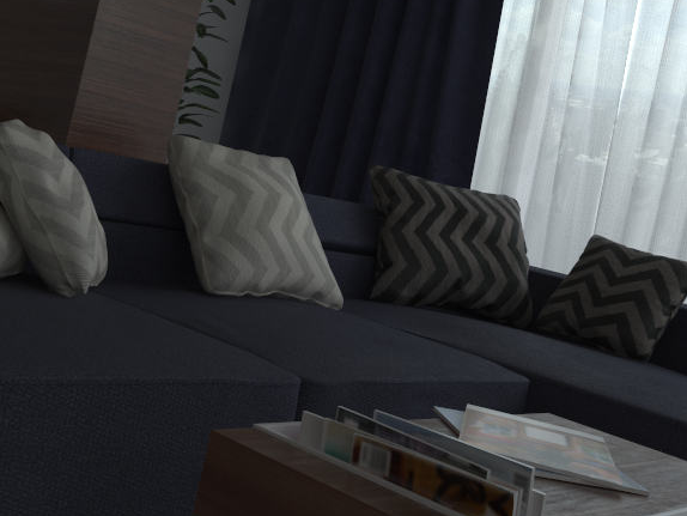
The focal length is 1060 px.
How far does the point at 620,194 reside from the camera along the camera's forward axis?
13.8ft

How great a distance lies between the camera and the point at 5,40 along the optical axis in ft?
13.2

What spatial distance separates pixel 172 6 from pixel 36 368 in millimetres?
2566

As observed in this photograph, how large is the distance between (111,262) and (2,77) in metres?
1.64

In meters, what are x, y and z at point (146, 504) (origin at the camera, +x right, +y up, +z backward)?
(-0.31, -0.39, -1.77)

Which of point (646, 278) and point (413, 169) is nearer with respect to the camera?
point (646, 278)

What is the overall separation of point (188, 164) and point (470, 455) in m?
1.70

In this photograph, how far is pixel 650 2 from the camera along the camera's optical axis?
4121mm

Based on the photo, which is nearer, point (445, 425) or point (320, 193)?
point (445, 425)

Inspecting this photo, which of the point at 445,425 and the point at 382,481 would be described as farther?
the point at 445,425

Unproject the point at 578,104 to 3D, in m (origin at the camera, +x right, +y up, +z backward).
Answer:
(0.97, 0.63, -4.30)

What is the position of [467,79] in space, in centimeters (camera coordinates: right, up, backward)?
(55, 79, -462)

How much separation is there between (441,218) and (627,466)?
1.95m

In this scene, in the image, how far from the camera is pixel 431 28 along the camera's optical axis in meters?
4.72

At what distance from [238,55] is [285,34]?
0.32m

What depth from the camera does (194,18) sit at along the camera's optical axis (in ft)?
13.1

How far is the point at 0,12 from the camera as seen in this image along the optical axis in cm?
407

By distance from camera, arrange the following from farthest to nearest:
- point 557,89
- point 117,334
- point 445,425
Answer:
1. point 557,89
2. point 117,334
3. point 445,425

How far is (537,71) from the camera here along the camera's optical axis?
4.45 metres

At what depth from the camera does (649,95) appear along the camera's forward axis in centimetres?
416

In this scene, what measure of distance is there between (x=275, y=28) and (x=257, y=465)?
4.42 m

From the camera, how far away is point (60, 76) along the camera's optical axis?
148 inches

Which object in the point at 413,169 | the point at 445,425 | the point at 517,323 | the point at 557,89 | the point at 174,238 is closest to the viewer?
the point at 445,425
